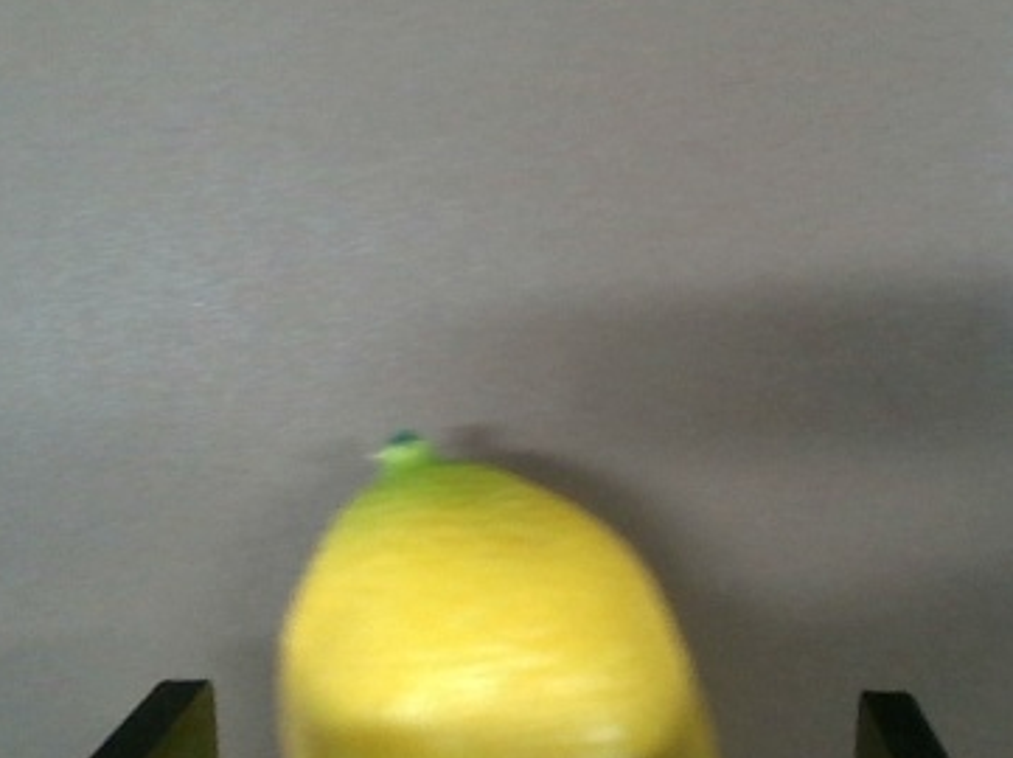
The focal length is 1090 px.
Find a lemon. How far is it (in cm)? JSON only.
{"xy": [495, 720], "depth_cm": 15.3}
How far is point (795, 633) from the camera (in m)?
0.20
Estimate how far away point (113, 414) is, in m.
0.20
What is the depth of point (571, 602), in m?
0.16
